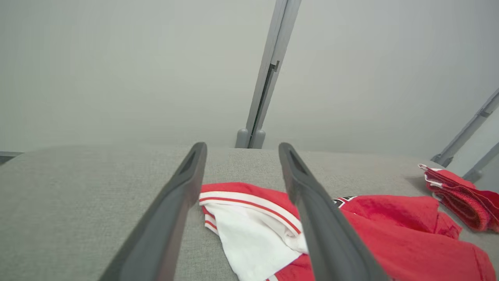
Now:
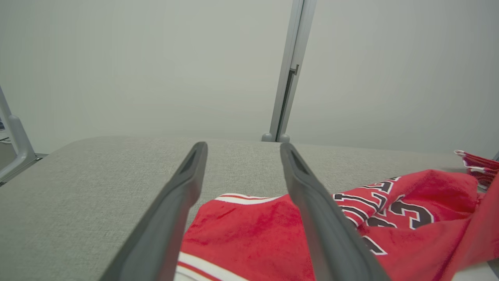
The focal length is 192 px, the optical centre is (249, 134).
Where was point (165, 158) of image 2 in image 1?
[135, 185]
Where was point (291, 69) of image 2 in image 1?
[271, 65]
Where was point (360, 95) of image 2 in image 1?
[335, 94]
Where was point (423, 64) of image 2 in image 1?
[396, 68]
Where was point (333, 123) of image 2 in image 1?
[308, 120]
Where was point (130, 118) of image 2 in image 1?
[86, 111]
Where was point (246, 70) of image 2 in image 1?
[223, 62]
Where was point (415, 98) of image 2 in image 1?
[384, 99]
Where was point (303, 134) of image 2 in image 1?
[279, 130]
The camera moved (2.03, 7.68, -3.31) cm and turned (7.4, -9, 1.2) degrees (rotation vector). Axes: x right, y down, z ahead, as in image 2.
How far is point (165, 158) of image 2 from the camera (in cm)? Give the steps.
Same point in image 1: (135, 185)
Lens distortion: small
With the camera's turn undone = (135, 185) rotated by (-7.4, 9, -1.2) degrees = (170, 210)
Disparity in y = 210 − 158 = 52 px
Pixels from centre = 210 − 134 = 76 px
Depth = (focal length × move down − pixels from centre × move ahead) ÷ disparity = (192 × 7.68 − 76 × (-3.31)) ÷ 52 = (1474.56 − (-251.56)) ÷ 52 = 1726.12 ÷ 52 = 33.2 cm
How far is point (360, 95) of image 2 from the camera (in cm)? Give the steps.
Same point in image 1: (335, 94)
Lens distortion: small
With the camera's turn undone = (335, 94) rotated by (-7.4, 9, -1.2) degrees = (371, 115)
Disparity in y = 115 − 95 = 20 px
Pixels from centre = 115 − 134 = -19 px
Depth = (focal length × move down − pixels from centre × move ahead) ÷ disparity = (192 × 7.68 − (-19) × (-3.31)) ÷ 20 = (1474.56 − 62.89) ÷ 20 = 1411.67 ÷ 20 = 70.6 cm
